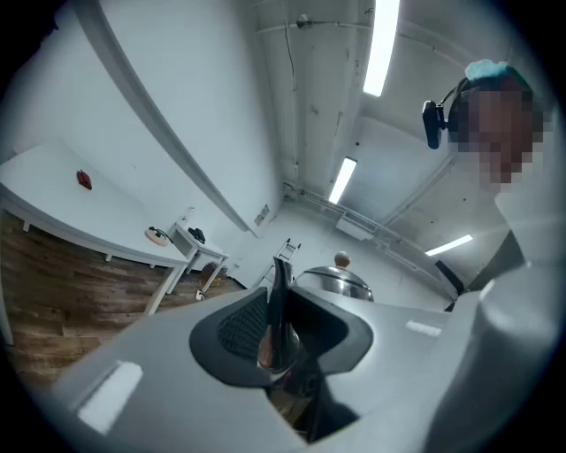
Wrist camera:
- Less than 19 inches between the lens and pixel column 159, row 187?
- nope
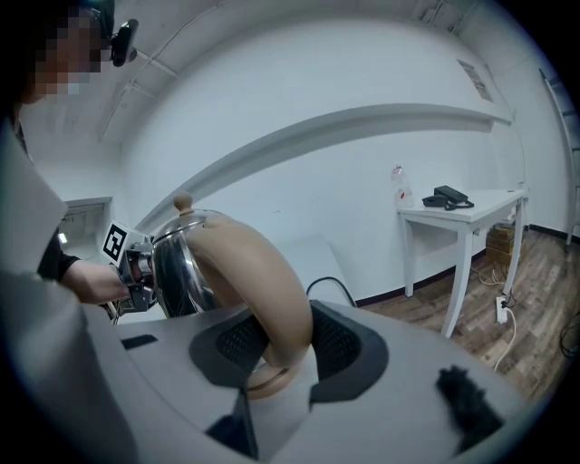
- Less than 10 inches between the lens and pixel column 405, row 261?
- nope
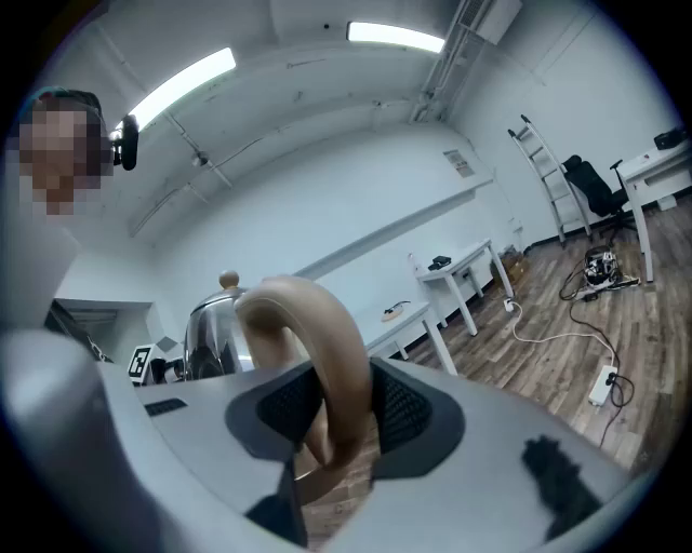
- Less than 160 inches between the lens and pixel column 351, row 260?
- yep
